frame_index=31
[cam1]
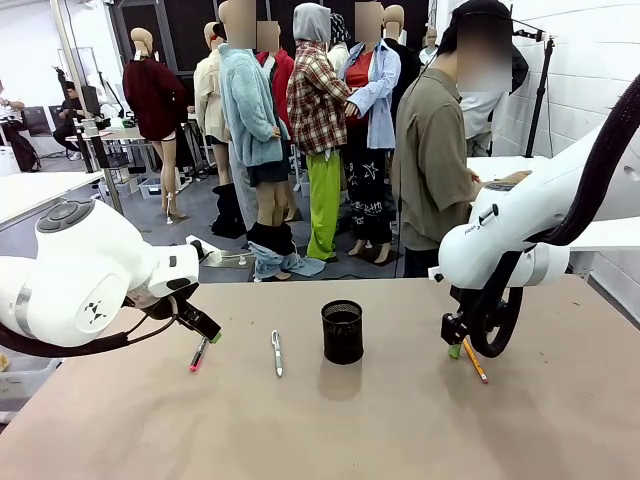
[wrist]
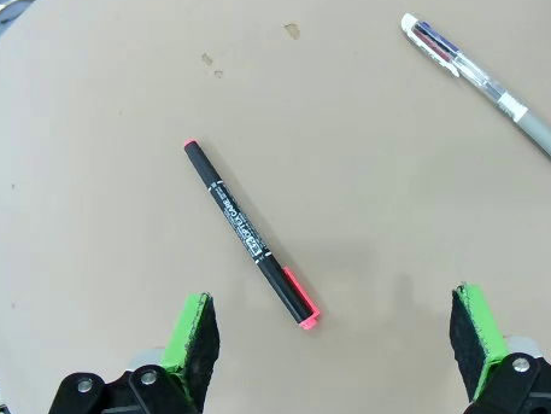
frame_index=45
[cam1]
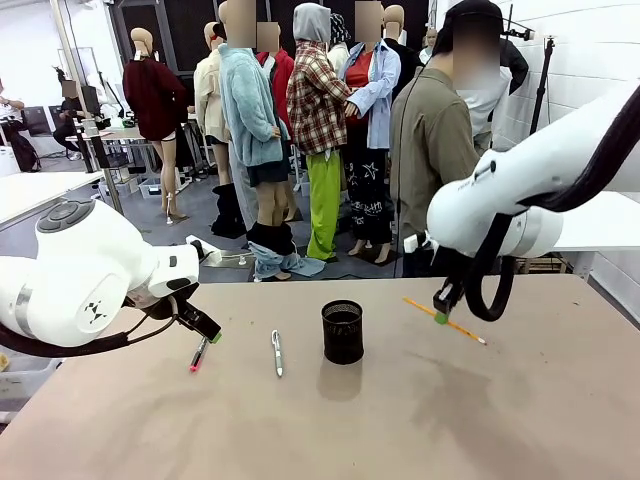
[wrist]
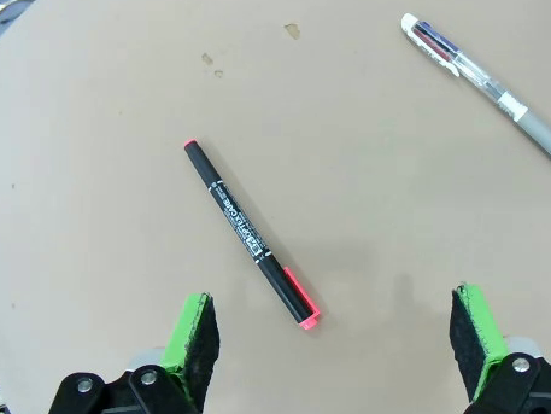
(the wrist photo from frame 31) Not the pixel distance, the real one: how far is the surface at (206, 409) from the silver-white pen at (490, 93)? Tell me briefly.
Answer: About 261 mm, straight-line.
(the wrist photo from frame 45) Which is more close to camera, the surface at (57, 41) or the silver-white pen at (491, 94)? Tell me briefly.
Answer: That would be the silver-white pen at (491, 94).
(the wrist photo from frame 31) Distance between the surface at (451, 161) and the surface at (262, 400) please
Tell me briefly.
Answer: It comes to 182 mm.
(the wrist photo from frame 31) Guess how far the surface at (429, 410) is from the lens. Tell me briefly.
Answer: The camera is 226 mm from the surface at (429, 410).
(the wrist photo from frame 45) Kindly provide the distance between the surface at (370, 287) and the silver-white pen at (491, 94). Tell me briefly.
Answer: About 132 mm.
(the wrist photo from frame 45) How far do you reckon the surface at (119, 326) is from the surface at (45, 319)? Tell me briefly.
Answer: ~72 mm
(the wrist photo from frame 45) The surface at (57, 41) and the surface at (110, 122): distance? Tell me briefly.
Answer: About 99 mm.
